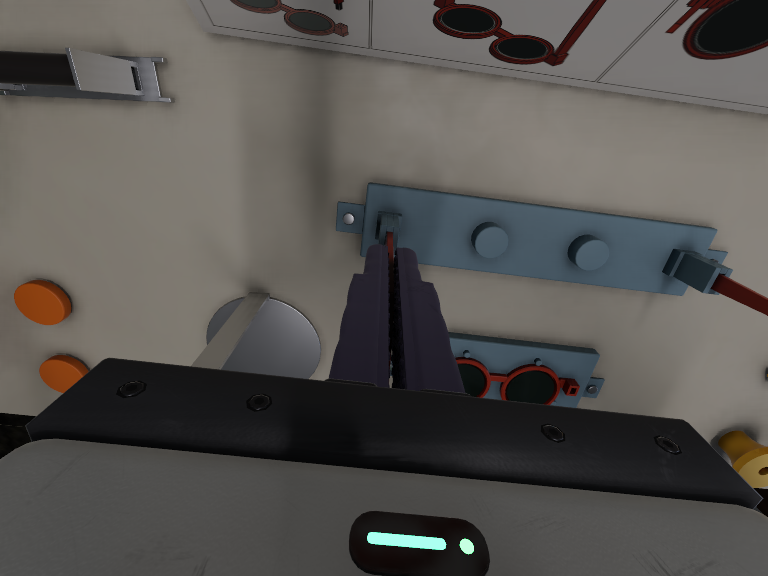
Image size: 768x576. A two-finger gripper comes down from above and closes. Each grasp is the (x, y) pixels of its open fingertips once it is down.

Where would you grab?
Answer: [[18, 270], [74, 327]]

